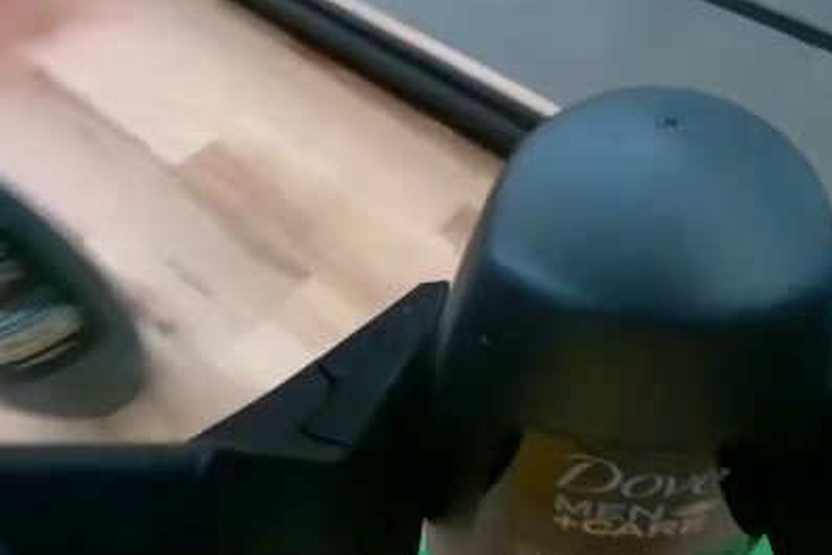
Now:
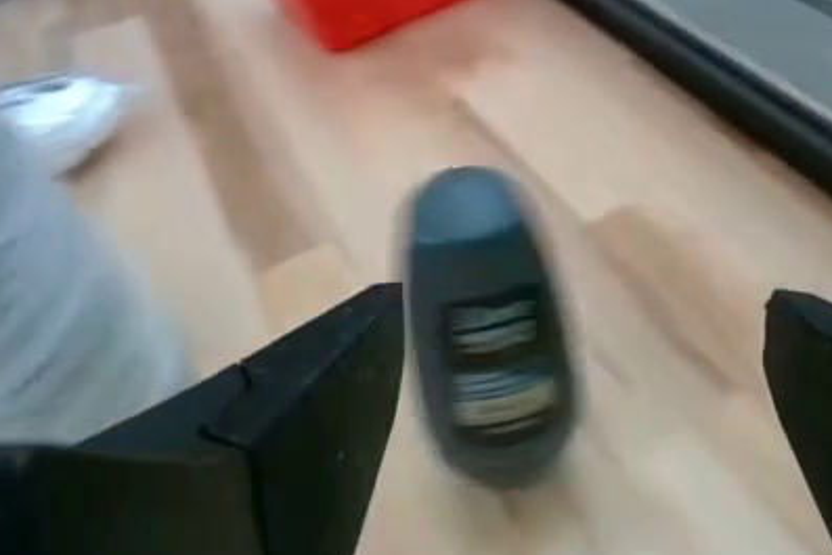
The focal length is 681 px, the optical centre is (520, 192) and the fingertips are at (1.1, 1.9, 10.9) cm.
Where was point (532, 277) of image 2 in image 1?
out of view
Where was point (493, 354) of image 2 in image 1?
out of view
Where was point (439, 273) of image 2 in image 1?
out of view
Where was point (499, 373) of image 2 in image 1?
[0, 313]
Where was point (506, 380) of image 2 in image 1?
[11, 317]
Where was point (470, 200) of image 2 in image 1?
out of view
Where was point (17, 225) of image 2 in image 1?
out of view
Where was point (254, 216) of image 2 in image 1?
out of view
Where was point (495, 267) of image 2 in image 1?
out of view
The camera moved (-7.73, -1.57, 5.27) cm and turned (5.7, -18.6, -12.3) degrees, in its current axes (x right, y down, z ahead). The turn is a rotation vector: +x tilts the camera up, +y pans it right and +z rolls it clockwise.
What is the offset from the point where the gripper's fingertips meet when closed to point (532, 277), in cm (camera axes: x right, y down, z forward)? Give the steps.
Match in image 1: out of view, so can't triangulate
Depth ~ 15.7 cm
Right of the camera = (x - centre x) * depth / focal length = (532 - 520) * 15.7 / 681 = 0.3 cm
Down from the camera = (y - centre y) * depth / focal length = (277 - 192) * 15.7 / 681 = 2.0 cm
Offset = (right, down, depth) - fingertips = (0.3, 2.0, 15.7) - (1.1, 1.9, 10.9) = (-0.8, 0.1, 4.8) cm
Is that point where the fingertips would close? no
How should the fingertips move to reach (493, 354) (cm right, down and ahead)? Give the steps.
Match in image 1: out of view, so can't triangulate
Depth ~ 16.2 cm
Right of the camera = (x - centre x) * depth / focal length = (493 - 520) * 16.2 / 681 = -0.6 cm
Down from the camera = (y - centre y) * depth / focal length = (354 - 192) * 16.2 / 681 = 3.9 cm
Offset = (right, down, depth) - fingertips = (-0.6, 3.9, 16.2) - (1.1, 1.9, 10.9) = (-1.7, 2.0, 5.3) cm
Is that point where the fingertips would close? no
